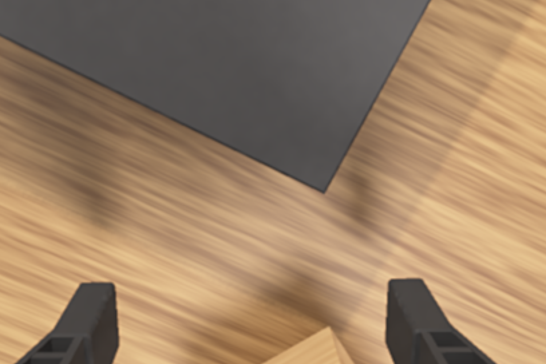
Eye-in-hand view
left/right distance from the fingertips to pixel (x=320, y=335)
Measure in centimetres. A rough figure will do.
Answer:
2 cm right
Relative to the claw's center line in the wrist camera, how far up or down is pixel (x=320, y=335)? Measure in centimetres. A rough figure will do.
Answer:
2 cm down
